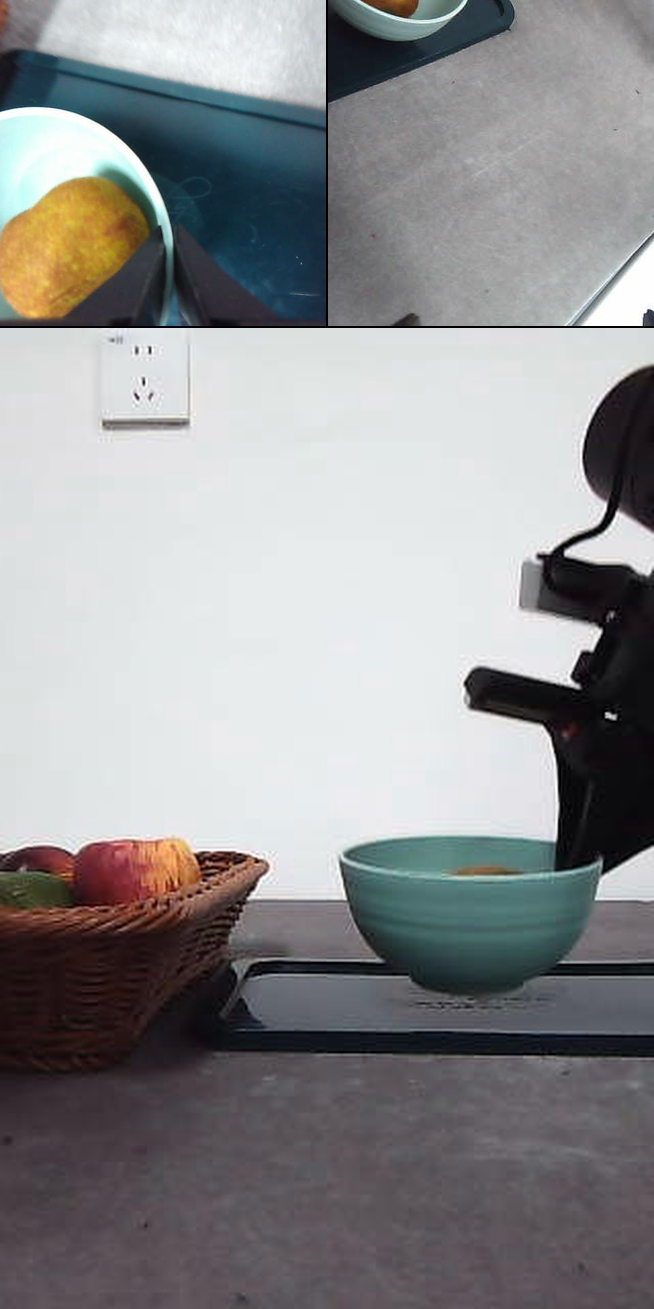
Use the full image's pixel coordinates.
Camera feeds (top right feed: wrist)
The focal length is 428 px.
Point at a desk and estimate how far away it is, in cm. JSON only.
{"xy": [508, 182], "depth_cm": 37.6}
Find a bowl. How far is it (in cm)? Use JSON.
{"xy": [413, 26], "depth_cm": 30.4}
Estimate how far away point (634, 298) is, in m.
0.395
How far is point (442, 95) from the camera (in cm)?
37.6
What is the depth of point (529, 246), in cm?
36.4
